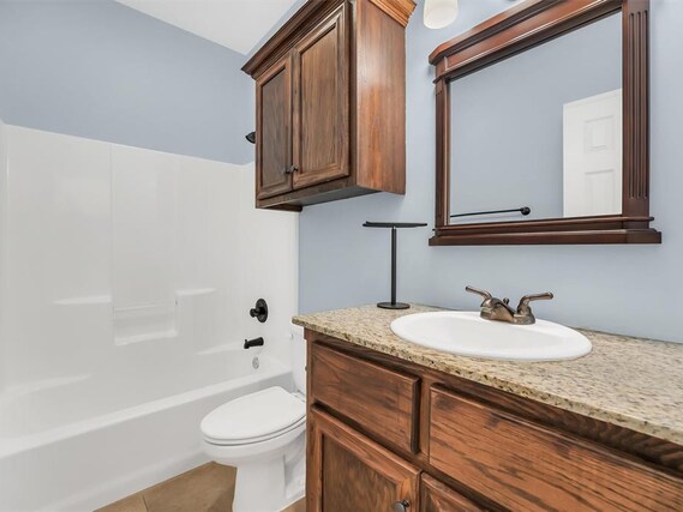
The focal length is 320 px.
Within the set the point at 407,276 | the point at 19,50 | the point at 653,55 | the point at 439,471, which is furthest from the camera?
the point at 19,50

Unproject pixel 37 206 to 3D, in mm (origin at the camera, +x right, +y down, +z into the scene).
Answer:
(-1793, -290, 1790)

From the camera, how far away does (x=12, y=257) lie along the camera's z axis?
5.62 feet

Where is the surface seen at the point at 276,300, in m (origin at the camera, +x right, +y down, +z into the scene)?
(-0.45, 0.31, 2.16)

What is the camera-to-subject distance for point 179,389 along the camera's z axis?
226cm

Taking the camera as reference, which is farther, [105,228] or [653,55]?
[105,228]

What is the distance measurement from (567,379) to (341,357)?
51cm

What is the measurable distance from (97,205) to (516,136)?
232cm

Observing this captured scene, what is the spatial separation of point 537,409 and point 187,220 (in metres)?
2.40

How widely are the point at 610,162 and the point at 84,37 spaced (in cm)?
285

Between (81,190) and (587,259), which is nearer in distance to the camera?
(587,259)

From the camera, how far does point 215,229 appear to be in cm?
249

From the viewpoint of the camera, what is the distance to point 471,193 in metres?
1.19

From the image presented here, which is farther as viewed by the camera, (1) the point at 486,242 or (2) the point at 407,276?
(2) the point at 407,276

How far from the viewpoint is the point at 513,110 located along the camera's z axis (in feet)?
3.58

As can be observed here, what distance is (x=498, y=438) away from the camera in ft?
1.93

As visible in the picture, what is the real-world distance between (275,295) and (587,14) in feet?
6.38

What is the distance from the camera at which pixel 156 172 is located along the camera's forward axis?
2185 millimetres

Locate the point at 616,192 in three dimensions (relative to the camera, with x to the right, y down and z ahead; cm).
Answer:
(73, -17, 88)

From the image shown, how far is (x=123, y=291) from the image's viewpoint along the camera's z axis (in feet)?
6.75

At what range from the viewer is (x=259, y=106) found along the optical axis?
164 cm

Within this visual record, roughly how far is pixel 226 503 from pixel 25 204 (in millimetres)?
1976

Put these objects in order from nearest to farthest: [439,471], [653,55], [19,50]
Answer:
1. [439,471]
2. [653,55]
3. [19,50]
